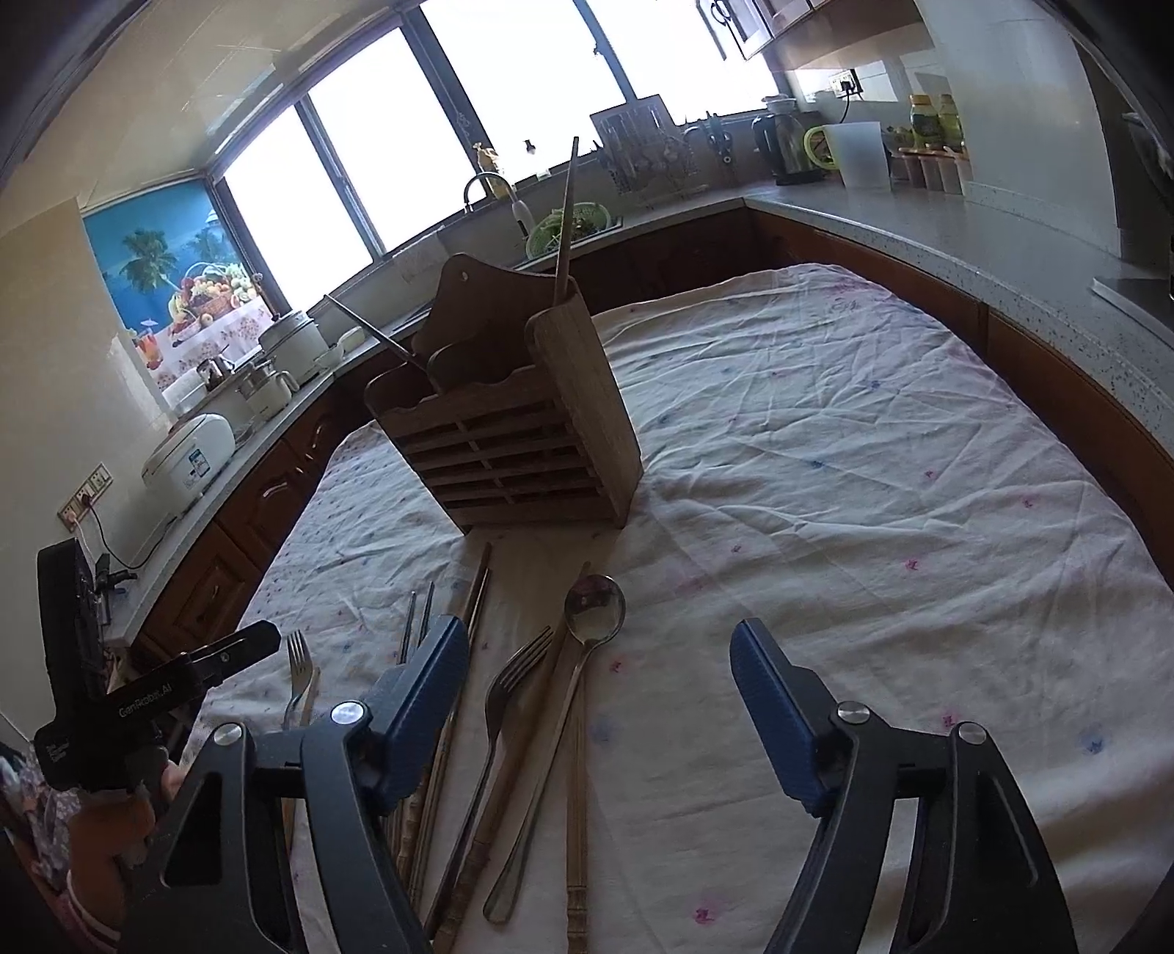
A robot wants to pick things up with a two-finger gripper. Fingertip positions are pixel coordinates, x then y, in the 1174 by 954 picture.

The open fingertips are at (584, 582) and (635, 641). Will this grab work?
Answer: Yes

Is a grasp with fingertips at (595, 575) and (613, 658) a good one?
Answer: Yes

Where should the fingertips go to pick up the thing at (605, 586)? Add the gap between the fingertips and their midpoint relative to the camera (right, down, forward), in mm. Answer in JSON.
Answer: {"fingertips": [[594, 674], [600, 567]], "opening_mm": 68, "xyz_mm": [1, 58, 229]}

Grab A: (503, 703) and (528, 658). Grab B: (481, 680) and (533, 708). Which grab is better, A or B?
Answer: B

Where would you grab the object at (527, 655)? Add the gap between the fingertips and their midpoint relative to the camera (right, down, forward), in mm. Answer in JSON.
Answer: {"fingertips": [[497, 668], [536, 691]], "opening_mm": 31, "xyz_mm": [-42, 91, 220]}

